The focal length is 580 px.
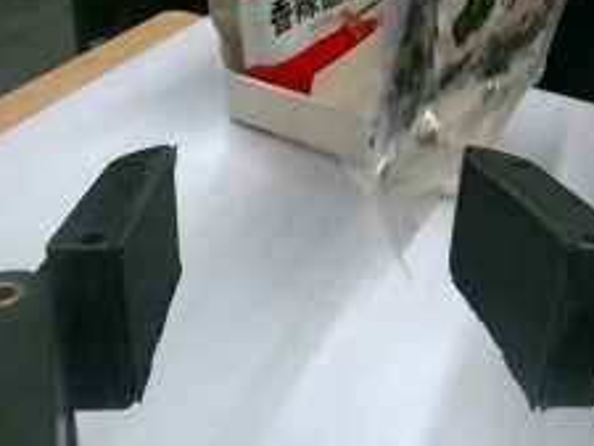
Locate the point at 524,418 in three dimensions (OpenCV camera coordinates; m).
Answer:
(0.118, 0.102, 0.301)

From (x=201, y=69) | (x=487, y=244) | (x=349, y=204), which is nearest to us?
(x=487, y=244)

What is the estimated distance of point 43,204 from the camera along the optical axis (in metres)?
0.396

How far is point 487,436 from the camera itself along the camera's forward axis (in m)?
0.291

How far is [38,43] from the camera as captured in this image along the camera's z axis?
2020mm

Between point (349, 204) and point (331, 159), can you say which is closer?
point (349, 204)

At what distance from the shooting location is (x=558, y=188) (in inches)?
3.67

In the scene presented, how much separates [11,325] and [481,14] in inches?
8.99

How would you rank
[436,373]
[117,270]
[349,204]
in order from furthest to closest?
[349,204], [436,373], [117,270]

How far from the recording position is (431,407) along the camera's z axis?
11.82 inches

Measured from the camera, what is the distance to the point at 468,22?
9.22 inches

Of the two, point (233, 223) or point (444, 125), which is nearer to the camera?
point (444, 125)

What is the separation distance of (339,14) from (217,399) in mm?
324

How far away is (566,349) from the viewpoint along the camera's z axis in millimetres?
83

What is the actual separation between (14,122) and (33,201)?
132mm

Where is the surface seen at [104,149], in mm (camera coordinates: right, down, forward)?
(-153, -59, 451)

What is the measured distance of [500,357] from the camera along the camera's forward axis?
328mm

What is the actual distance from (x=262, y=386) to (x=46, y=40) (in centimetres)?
208.8

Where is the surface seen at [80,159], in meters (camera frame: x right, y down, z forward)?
(-0.167, -0.049, 0.436)

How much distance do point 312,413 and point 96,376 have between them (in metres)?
0.226

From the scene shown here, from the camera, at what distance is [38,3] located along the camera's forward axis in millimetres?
2270

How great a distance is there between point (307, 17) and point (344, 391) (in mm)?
288

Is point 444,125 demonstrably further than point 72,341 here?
Yes
